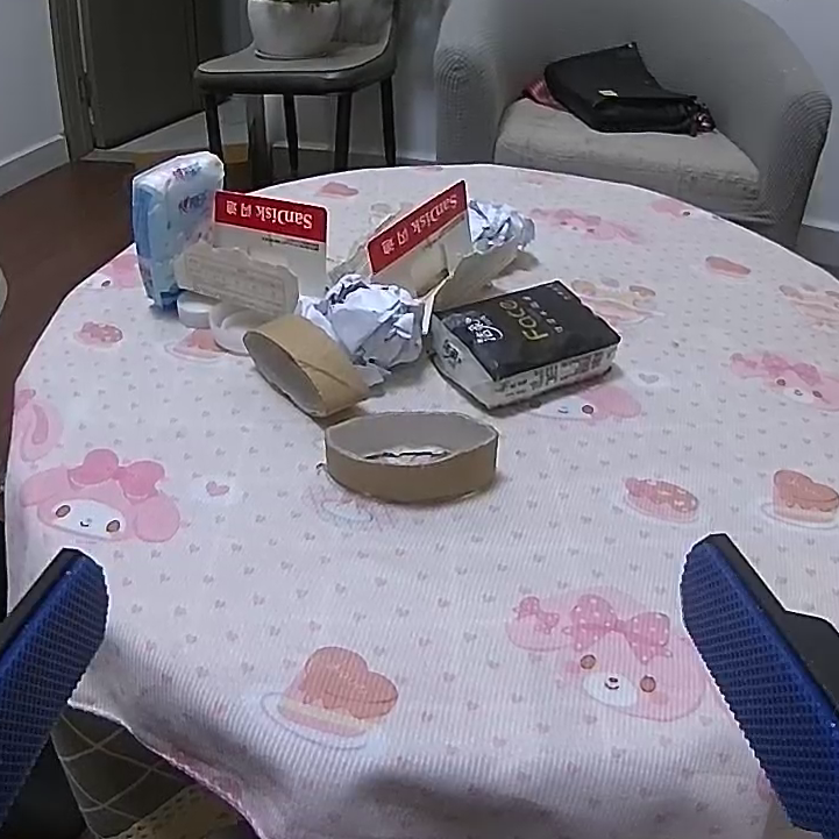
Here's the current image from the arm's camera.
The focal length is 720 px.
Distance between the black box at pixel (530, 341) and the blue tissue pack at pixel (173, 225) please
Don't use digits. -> one hundred eighty-seven millimetres
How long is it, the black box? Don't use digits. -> seventy-eight millimetres
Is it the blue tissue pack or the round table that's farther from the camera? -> the blue tissue pack
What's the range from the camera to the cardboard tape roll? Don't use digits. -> two hundred eighty-seven millimetres
